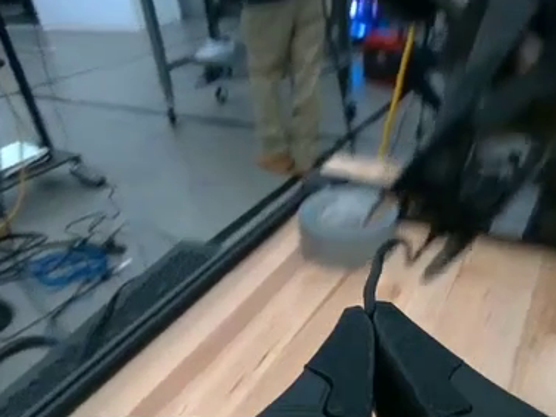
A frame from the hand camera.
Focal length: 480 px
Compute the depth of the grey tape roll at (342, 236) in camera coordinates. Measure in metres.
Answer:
Estimated at 0.597 metres.
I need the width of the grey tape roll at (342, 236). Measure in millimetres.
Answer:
123 millimetres
